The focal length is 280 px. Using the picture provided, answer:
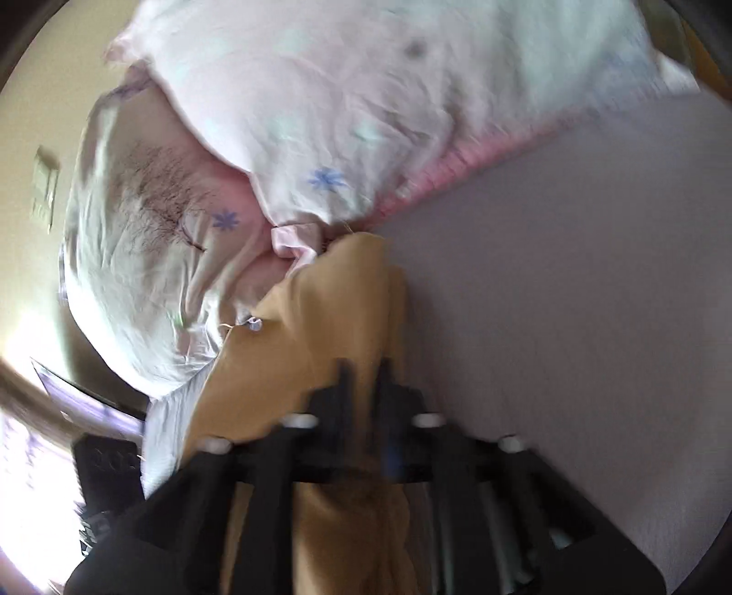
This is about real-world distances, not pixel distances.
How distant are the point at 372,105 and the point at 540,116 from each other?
13.2cm

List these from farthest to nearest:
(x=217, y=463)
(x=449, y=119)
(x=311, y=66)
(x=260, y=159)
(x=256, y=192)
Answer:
(x=256, y=192) → (x=260, y=159) → (x=449, y=119) → (x=311, y=66) → (x=217, y=463)

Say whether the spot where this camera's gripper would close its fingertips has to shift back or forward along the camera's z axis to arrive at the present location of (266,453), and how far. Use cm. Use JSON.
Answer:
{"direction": "back", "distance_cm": 6.1}

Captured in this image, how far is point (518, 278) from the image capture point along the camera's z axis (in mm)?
141

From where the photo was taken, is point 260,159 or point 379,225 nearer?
point 260,159

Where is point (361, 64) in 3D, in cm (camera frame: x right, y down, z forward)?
(-0.1, -13.5, 11.9)

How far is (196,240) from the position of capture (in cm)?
24.0

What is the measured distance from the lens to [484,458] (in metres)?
0.07

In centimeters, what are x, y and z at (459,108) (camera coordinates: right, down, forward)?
(6.3, -12.7, 14.6)

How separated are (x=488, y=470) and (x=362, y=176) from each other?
7.57 inches

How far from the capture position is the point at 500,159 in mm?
187

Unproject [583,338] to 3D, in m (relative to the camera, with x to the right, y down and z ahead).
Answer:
(0.105, 0.018, 0.103)

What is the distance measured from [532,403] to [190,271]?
30.8 cm

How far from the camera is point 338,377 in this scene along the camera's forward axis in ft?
0.36

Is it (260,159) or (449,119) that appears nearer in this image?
(449,119)

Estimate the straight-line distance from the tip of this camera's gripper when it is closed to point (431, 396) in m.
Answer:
0.04

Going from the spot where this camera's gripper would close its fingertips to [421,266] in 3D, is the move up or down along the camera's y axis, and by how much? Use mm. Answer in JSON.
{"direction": "up", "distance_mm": 61}

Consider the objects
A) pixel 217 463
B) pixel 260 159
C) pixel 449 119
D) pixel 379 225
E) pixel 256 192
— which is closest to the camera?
pixel 217 463

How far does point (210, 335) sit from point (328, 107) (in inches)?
11.03

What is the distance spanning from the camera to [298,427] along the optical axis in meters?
0.08

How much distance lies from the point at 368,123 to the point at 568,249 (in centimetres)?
14.3

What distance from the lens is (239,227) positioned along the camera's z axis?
252 mm

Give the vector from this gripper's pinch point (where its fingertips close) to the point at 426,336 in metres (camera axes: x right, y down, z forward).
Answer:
(0.037, -0.016, 0.035)

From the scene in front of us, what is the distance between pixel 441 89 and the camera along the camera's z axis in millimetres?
133

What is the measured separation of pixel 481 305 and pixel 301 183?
152mm

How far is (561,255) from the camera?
12.7cm
